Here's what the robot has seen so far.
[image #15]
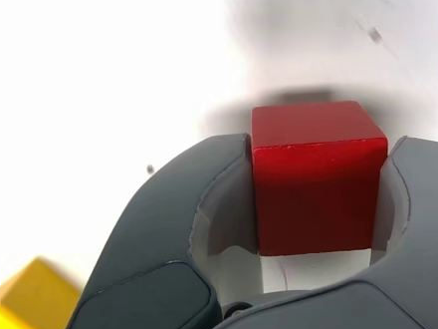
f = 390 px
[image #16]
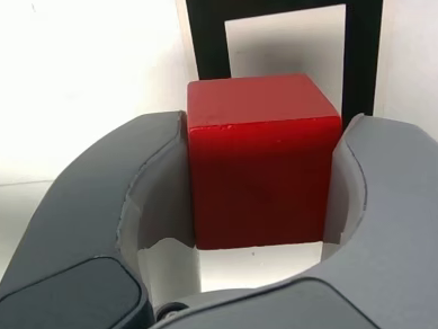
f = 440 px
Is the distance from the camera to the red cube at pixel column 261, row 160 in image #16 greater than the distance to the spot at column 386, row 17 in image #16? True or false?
false

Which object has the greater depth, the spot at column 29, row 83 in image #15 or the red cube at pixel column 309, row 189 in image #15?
spot at column 29, row 83 in image #15

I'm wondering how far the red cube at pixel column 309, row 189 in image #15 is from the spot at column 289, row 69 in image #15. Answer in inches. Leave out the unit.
3.4

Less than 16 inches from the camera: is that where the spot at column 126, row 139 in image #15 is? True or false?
true

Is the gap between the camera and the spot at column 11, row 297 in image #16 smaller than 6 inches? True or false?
true

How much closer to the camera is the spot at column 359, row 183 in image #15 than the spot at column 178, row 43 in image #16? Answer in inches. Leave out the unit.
5.0

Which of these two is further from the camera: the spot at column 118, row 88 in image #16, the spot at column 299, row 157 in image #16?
spot at column 118, row 88 in image #16

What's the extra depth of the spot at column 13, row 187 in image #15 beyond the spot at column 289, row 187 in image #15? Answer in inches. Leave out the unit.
3.8

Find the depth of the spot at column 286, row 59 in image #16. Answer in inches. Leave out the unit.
9.5

